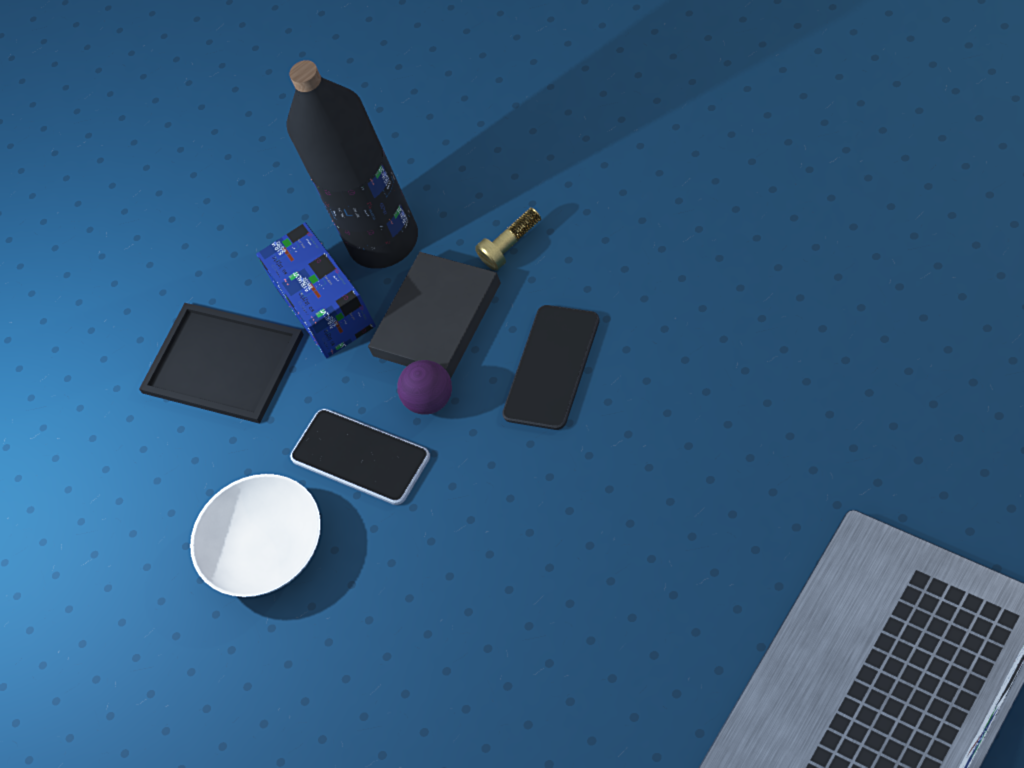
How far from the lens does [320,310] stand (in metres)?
2.238

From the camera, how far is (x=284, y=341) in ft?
7.578

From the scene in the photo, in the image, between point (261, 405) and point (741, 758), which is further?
point (261, 405)

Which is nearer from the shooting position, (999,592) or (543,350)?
(999,592)

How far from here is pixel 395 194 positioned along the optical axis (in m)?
2.267

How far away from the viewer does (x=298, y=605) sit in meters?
2.129

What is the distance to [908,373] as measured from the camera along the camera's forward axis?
2.111m

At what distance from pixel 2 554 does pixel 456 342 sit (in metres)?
0.570

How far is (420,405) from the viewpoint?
217.8 cm

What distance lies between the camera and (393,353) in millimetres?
2243

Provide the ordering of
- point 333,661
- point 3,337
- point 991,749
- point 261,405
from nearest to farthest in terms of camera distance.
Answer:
point 991,749
point 333,661
point 261,405
point 3,337

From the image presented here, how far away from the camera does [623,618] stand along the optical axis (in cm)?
203.8

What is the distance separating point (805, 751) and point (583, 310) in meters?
0.581

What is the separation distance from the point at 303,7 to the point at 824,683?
116.8 centimetres

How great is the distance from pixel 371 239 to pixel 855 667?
0.753 m

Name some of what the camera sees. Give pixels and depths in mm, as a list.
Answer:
- tray [222, 362]: 2314 mm
- box [435, 313]: 2258 mm

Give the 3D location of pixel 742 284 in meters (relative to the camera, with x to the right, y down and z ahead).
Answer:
(0.258, -0.111, 2.215)

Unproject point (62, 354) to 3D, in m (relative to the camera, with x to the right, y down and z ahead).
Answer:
(-0.540, -0.035, 2.376)
